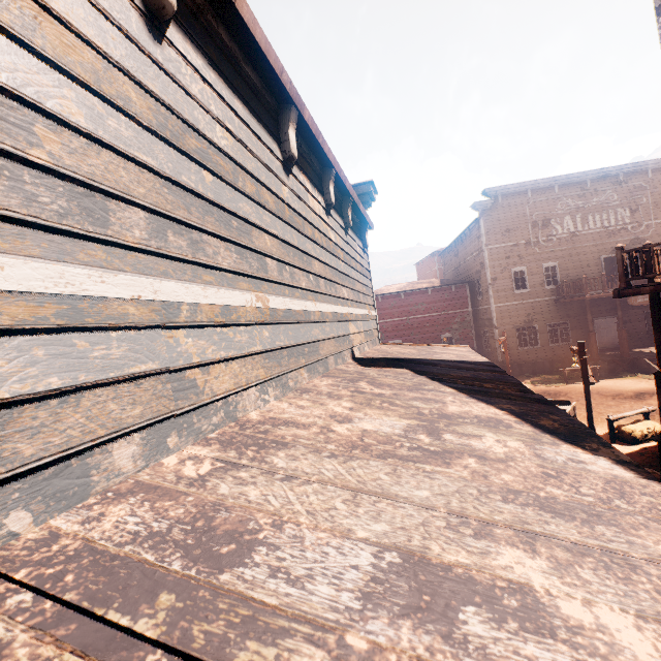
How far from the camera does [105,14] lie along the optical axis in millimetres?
1495

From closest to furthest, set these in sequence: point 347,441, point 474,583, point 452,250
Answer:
point 474,583 → point 347,441 → point 452,250

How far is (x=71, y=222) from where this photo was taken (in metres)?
1.22

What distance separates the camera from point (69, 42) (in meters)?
1.31

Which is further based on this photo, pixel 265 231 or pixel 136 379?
pixel 265 231

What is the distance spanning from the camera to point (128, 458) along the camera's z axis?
132 centimetres

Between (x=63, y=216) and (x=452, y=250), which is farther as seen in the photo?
(x=452, y=250)

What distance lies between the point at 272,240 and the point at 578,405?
1712 cm

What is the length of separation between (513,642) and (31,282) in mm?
1660

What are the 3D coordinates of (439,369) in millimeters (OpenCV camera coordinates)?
(1587, 564, 4812)

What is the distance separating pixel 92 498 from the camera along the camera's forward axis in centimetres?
116

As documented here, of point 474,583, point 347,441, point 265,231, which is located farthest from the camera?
point 265,231

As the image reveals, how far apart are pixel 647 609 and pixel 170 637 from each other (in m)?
1.20

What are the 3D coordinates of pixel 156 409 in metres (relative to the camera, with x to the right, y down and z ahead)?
(-0.78, 0.35, 1.47)

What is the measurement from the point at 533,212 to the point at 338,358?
23895 mm

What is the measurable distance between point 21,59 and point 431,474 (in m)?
2.25

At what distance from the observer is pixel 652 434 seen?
1032cm

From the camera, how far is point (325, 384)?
10.5 feet

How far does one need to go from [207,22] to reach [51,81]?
166 cm

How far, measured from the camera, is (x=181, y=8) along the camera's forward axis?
2053 mm

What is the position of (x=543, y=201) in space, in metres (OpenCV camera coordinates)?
(14.31, -8.63, 22.17)

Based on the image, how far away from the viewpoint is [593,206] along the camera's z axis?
21.8 m

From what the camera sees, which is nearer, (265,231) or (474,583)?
(474,583)
